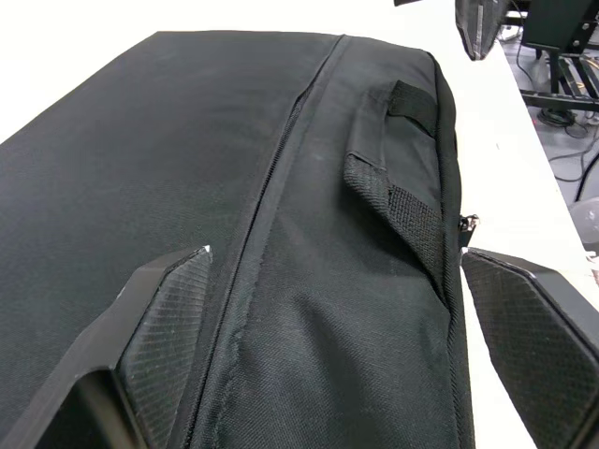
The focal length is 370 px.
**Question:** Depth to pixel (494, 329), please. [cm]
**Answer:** 8.6 cm.

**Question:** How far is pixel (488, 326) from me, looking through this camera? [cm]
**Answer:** 8.9 cm.

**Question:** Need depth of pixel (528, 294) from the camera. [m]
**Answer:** 0.073 m.

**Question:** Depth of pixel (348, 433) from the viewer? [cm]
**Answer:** 12.0 cm.

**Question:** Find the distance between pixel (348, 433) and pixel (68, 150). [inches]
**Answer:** 8.6 in.

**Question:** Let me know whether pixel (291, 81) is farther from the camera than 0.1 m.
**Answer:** Yep.

